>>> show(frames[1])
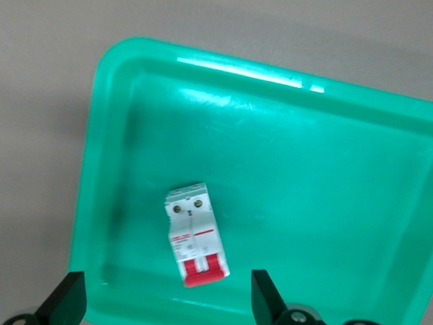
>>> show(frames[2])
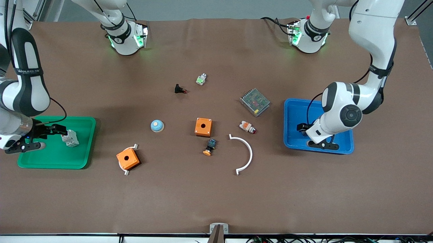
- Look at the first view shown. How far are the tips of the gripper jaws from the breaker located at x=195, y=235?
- 64 millimetres.
